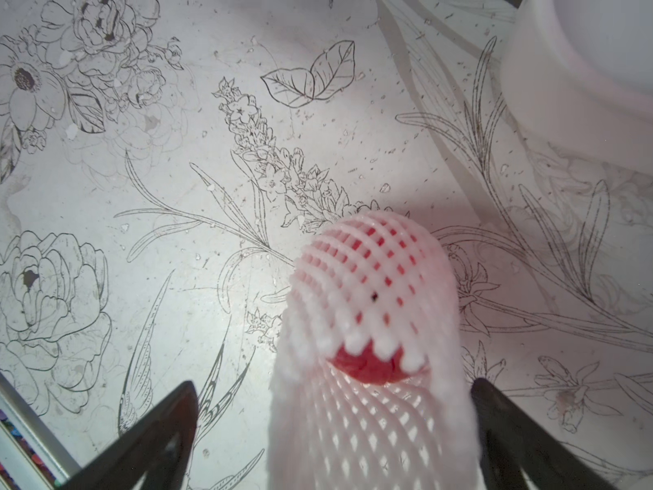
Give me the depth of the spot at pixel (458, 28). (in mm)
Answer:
Roughly 167 millimeters.
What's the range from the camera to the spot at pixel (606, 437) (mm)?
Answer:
Roughly 147 millimeters.
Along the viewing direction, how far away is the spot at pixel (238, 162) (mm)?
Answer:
Roughly 192 millimeters.
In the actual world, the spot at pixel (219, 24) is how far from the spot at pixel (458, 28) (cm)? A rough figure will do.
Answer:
Roughly 16 centimeters.
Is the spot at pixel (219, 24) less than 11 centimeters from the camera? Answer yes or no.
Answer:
No.
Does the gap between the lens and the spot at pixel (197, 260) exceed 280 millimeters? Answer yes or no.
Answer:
No.
